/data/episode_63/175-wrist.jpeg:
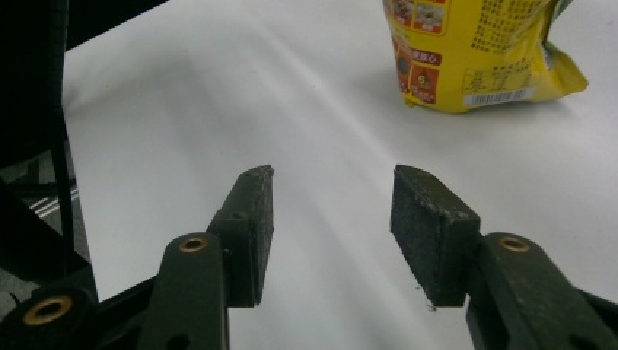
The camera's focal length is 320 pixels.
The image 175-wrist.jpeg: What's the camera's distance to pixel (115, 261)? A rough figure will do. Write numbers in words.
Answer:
Nineteen centimetres
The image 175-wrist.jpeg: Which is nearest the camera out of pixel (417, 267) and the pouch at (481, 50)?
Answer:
Pixel (417, 267)
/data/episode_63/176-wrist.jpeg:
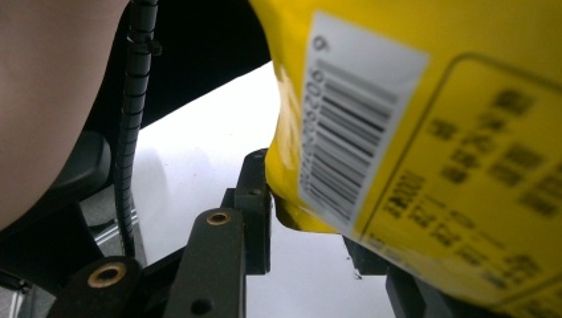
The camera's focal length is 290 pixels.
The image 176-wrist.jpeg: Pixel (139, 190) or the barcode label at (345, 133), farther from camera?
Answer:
Pixel (139, 190)
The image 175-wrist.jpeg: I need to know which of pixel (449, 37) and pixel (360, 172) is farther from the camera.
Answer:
Pixel (360, 172)
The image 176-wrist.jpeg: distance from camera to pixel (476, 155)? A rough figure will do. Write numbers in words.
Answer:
Four centimetres
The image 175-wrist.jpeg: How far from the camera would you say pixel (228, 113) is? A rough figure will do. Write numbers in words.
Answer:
Twenty-four centimetres
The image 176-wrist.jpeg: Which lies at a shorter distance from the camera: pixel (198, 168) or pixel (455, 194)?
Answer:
Pixel (455, 194)
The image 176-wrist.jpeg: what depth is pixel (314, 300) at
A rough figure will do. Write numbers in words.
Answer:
Nineteen centimetres
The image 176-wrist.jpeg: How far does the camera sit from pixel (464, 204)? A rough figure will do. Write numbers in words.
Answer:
Five centimetres
